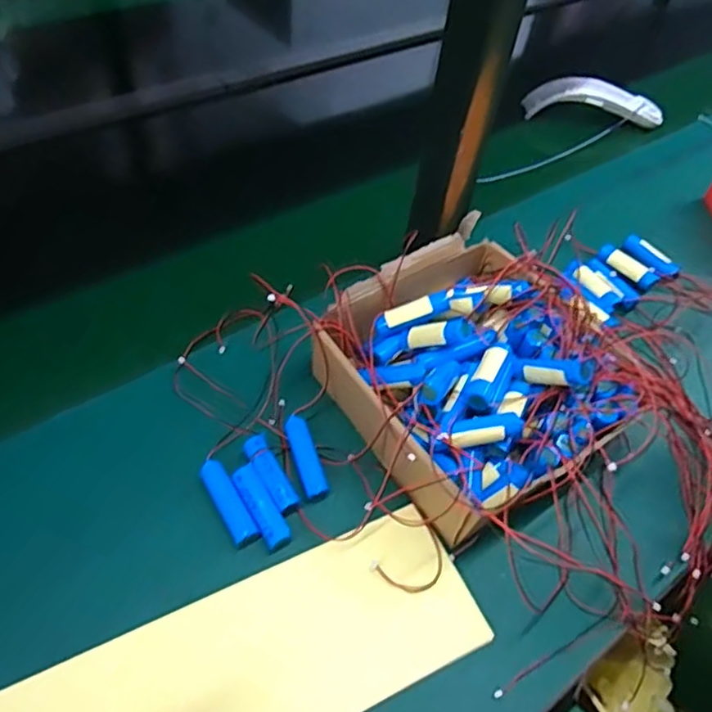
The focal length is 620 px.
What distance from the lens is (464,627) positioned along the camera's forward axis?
0.430 meters

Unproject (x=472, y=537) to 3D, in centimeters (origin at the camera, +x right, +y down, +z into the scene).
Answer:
(8.8, 13.6, 46.4)

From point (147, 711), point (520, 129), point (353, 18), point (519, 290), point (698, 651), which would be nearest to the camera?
point (147, 711)

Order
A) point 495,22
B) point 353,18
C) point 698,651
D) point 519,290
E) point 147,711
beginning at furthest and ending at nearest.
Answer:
point 353,18 → point 698,651 → point 519,290 → point 495,22 → point 147,711

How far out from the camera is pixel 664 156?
84.0 centimetres

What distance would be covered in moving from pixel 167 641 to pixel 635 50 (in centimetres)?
259.2

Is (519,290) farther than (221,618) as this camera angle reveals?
Yes

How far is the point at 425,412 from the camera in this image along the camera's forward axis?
46.0cm

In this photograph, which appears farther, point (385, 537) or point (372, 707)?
point (385, 537)

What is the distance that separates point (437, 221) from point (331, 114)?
1423 millimetres

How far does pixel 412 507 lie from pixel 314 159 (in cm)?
170.1

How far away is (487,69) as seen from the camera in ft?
1.581

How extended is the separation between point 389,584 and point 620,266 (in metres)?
0.428

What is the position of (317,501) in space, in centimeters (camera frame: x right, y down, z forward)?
(-3.0, 11.3, 48.1)

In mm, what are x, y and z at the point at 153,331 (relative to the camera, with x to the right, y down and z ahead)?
(-272, -34, 831)

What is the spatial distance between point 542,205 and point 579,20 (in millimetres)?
1995

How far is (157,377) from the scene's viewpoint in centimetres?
52.0

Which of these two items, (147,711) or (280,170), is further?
(280,170)

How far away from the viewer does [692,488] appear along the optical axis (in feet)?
1.555

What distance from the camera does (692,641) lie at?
807mm

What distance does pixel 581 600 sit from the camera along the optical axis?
45.8cm

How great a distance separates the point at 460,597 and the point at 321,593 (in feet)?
0.327

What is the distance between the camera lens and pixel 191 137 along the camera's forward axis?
1812mm
